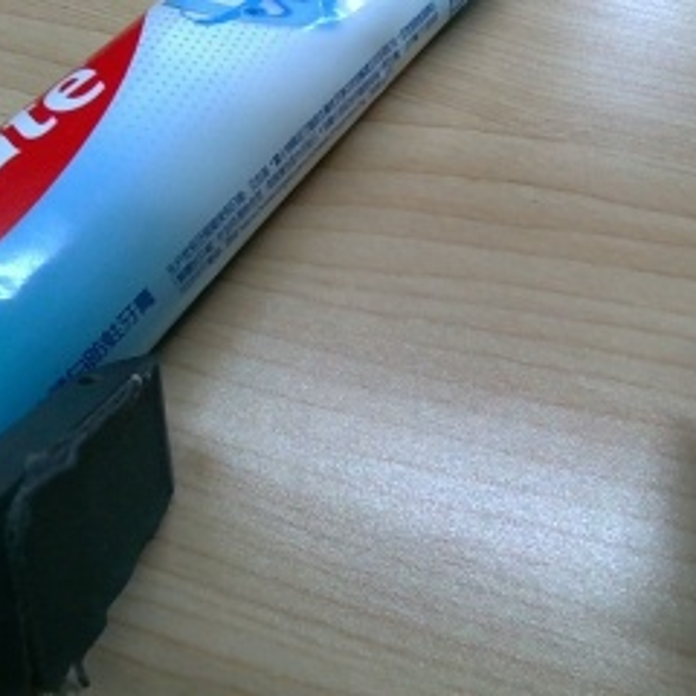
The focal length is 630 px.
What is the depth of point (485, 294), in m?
0.12
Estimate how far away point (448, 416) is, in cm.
10.8
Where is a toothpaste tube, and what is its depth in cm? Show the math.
Location: (21, 282)
Edges: (1, 132), (164, 332)
Apparent size = sqrt((164 - 1)^2 + (332 - 132)^2) = 258 px
Actual size: about 3.7 cm
Distance from the camera = focal length * actual size / apparent size = 630 * 3.7 / 258 = 9.0 cm
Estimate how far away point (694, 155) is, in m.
0.13
